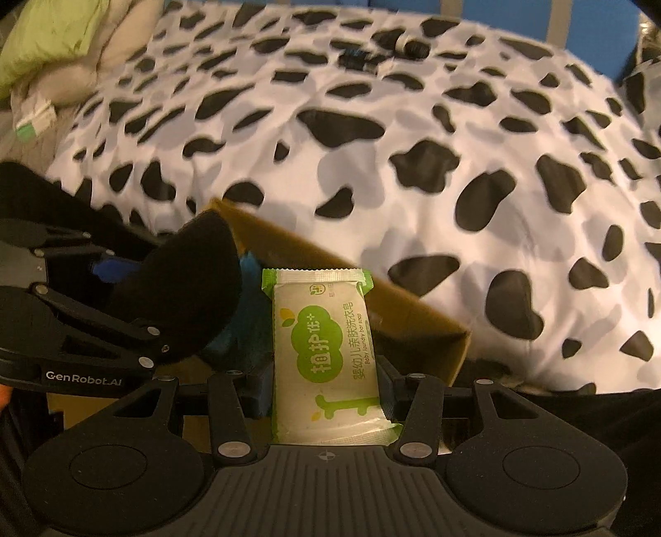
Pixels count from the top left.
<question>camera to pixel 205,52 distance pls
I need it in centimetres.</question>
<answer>50.5 cm.</answer>
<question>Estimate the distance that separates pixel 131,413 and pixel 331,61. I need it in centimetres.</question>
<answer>53.0 cm.</answer>
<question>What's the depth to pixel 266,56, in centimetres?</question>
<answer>42.2 cm.</answer>
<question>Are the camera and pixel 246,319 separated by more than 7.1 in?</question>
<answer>Yes.</answer>
